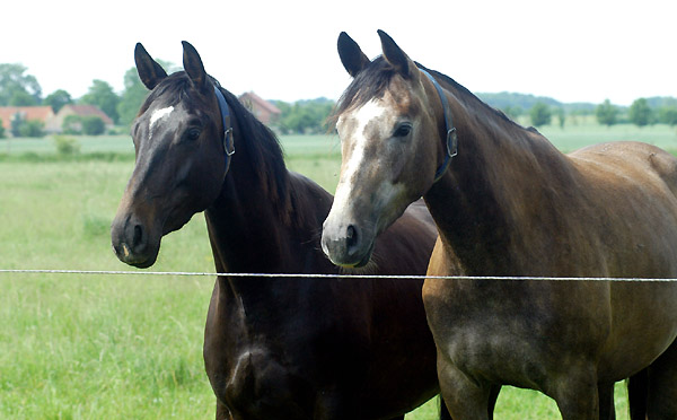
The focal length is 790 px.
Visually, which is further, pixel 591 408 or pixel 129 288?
pixel 129 288

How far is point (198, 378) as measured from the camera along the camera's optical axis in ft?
19.5

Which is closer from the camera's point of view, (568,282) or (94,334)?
(568,282)

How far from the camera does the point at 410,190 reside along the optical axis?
2.94m

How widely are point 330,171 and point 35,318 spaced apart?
20.2 m

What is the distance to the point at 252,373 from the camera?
3.61 meters

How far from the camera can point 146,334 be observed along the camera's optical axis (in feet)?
22.1

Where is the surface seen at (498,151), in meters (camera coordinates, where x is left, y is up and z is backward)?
(-0.66, 0.24, -3.30)

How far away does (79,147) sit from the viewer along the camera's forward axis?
145ft

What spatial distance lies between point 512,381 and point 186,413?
2587mm

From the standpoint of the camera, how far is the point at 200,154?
344 centimetres

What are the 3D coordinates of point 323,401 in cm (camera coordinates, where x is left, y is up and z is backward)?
(7, -87, -362)

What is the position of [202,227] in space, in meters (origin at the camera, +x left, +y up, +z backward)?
(2.47, -0.32, -14.41)

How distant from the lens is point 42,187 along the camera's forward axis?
74.4ft

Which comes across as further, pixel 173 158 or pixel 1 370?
pixel 1 370

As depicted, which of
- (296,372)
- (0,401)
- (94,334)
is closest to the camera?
(296,372)

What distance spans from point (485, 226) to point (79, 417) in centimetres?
310

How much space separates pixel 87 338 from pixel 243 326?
3.36 m

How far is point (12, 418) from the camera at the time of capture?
5.07m

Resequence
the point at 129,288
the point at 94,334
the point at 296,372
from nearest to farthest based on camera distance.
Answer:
the point at 296,372
the point at 94,334
the point at 129,288

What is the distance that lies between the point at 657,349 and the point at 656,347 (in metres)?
0.04

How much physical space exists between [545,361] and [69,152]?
136ft

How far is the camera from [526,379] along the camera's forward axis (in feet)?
10.6
